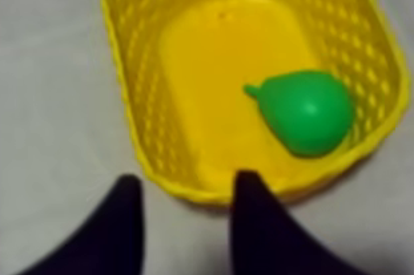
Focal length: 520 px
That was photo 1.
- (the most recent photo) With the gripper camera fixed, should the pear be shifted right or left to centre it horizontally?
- Left.
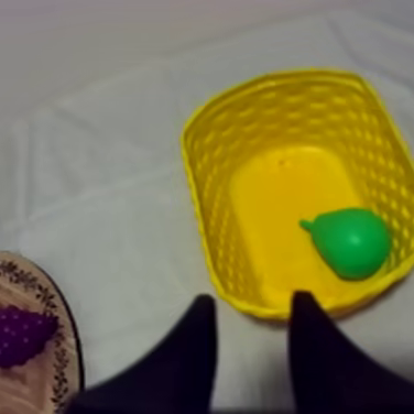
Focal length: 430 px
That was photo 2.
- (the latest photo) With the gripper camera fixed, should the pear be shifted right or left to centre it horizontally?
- Left.
